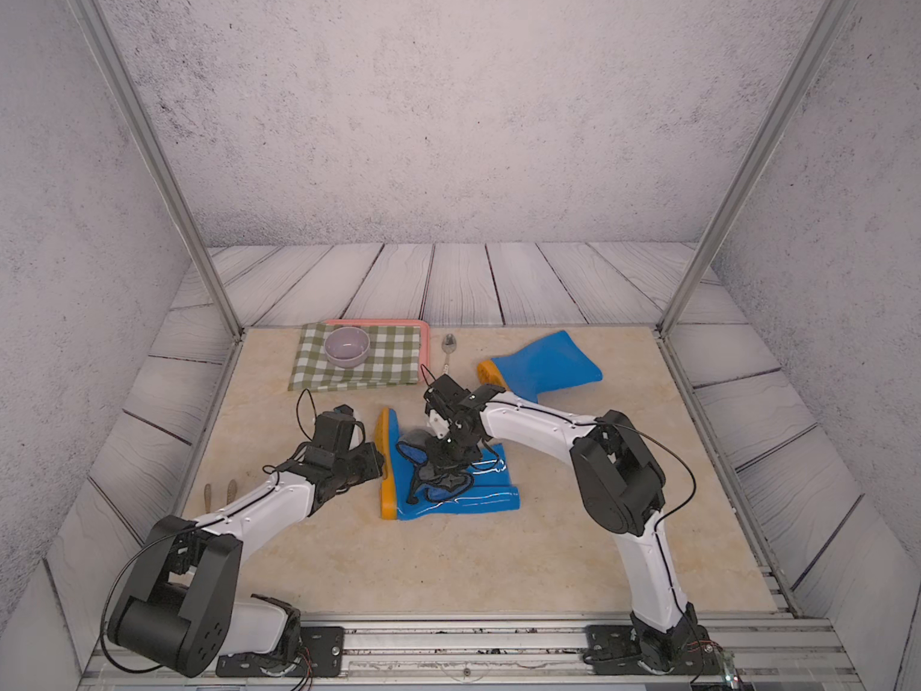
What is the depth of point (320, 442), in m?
0.712
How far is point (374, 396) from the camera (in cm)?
108.8
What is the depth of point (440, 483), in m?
0.883
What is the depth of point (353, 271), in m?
1.134
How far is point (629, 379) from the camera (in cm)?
112.0
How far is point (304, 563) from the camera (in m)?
0.849
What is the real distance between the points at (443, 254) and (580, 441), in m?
0.663
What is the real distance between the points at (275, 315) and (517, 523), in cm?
82.3
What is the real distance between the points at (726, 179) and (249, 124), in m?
0.974
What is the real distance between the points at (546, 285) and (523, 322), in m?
0.130
